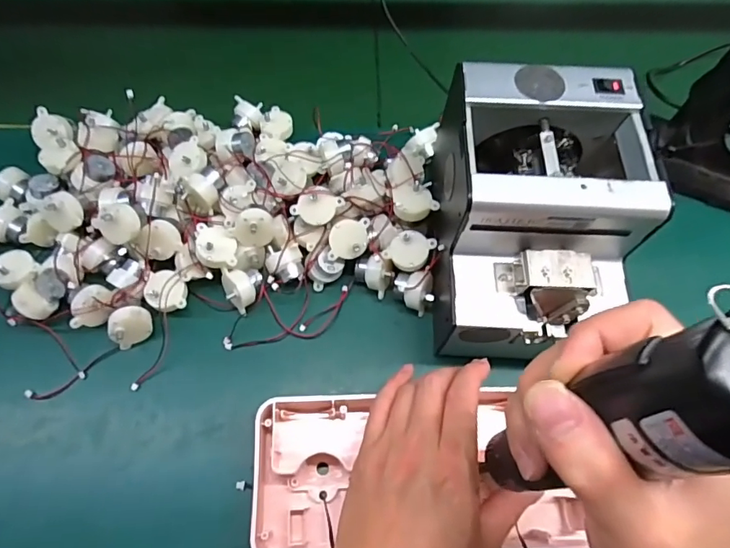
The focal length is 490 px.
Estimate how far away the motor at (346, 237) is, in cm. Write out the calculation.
Edge pixels: (348, 218), (348, 260)
Real span: about 3.4 cm
Apparent span = 260 - 218 = 42 px
Depth = focal length * real span / apparent span = 490 * 3.4 / 42 = 39.7 cm
